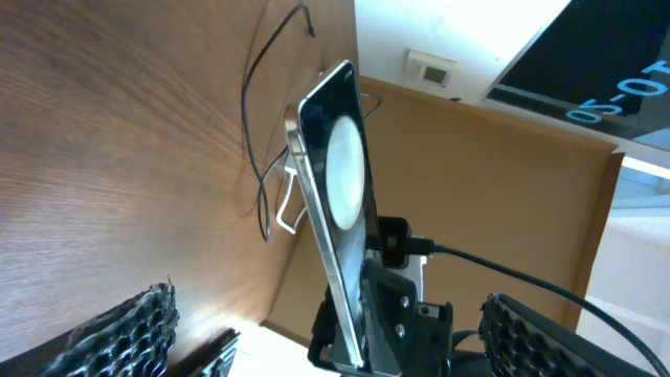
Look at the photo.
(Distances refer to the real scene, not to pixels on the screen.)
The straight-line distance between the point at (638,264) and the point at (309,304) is 219 cm.
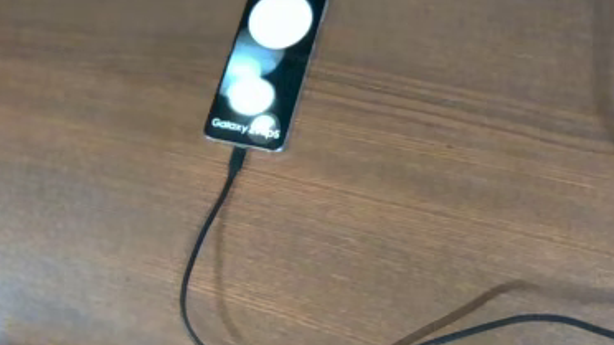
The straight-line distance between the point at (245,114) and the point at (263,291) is 15 cm.
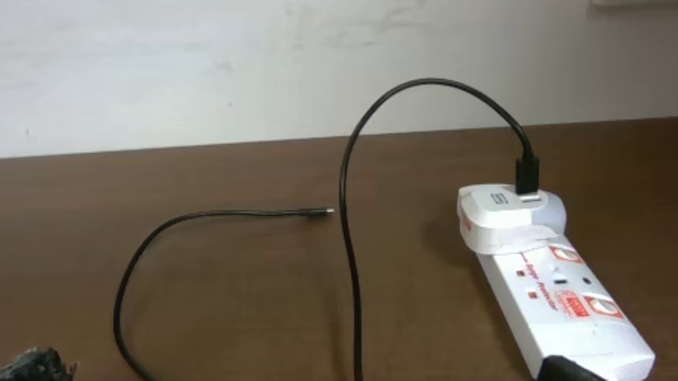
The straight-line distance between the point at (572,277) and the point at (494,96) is 33 cm.
